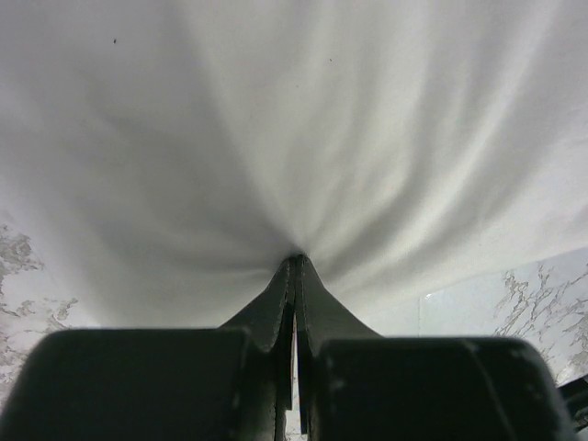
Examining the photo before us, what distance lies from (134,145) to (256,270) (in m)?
0.068

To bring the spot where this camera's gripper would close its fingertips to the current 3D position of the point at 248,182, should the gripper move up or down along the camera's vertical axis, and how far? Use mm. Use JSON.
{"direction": "up", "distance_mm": 32}

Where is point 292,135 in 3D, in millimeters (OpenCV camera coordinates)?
(-2, -28, 118)

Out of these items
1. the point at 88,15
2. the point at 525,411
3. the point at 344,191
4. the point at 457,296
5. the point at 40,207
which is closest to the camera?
the point at 525,411

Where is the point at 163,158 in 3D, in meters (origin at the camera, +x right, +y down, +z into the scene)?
(-0.041, -0.019, 0.109)

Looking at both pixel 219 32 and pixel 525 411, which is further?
pixel 219 32

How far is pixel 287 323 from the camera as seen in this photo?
0.086 m

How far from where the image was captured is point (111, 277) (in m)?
0.129

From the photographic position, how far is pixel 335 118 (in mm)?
118

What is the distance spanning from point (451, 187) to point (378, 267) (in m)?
0.047

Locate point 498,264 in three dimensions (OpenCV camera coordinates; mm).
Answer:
(111, 23, 199)

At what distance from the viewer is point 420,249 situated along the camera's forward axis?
0.166m

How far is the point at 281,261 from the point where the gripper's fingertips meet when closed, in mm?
6

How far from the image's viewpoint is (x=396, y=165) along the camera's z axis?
0.446 ft

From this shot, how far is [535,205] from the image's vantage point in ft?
0.583

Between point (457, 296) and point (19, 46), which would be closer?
point (19, 46)

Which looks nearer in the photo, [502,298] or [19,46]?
[19,46]

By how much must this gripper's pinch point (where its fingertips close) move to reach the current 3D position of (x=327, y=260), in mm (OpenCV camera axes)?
(14, -2, 4)

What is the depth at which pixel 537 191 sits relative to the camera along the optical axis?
172 millimetres

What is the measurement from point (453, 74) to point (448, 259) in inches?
3.65

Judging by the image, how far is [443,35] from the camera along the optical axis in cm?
11.0

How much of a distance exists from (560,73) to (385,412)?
0.152 metres

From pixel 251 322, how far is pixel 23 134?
0.259ft

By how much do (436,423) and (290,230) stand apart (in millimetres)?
112

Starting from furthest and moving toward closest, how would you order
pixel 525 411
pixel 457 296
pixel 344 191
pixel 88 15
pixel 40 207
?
pixel 457 296 > pixel 344 191 > pixel 40 207 > pixel 88 15 > pixel 525 411

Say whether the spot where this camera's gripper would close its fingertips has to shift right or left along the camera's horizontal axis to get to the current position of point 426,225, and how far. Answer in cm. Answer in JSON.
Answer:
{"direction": "right", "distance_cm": 5.8}

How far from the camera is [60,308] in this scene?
13.1 cm
